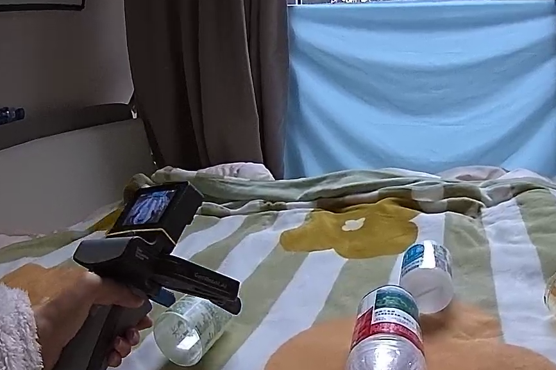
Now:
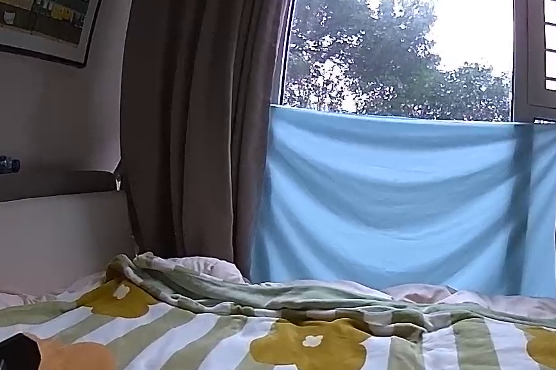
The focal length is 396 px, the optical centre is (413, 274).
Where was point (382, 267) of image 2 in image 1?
[426, 157]
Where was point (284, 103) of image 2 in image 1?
[302, 2]
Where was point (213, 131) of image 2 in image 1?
[227, 36]
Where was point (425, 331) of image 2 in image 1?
[483, 206]
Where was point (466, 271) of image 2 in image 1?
[519, 154]
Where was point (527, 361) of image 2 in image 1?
out of view
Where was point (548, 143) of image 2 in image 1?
out of view
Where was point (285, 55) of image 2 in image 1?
out of view
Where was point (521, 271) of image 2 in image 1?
out of view
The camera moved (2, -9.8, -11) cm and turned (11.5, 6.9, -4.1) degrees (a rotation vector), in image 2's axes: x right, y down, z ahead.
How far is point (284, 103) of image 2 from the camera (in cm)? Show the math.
In image 1: (302, 2)
Lens distortion: too large to triangulate
Depth by eye: about 128.4 cm
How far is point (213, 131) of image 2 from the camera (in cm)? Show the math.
In image 1: (227, 36)
Lens distortion: too large to triangulate
Depth by eye: about 104.8 cm
